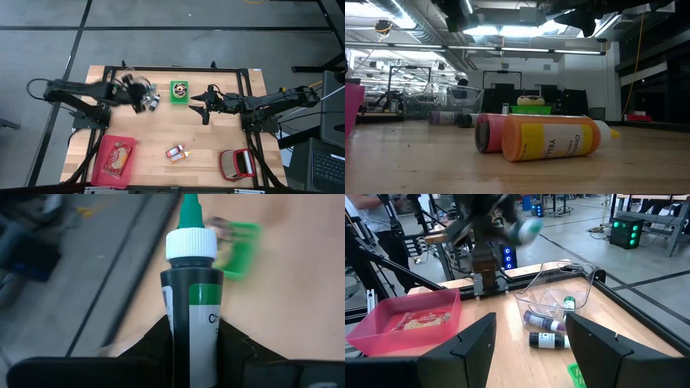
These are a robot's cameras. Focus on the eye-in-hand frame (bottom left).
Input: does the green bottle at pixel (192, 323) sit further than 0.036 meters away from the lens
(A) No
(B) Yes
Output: B
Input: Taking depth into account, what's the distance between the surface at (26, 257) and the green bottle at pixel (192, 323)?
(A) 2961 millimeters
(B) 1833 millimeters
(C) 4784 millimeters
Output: A
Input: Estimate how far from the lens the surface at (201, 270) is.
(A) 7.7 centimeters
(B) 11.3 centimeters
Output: A
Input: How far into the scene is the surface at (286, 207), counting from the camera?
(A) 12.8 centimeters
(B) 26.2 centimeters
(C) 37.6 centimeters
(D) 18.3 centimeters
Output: C
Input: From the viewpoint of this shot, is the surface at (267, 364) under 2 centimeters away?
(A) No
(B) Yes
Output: A
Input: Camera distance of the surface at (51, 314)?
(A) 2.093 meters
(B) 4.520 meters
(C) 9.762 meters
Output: A
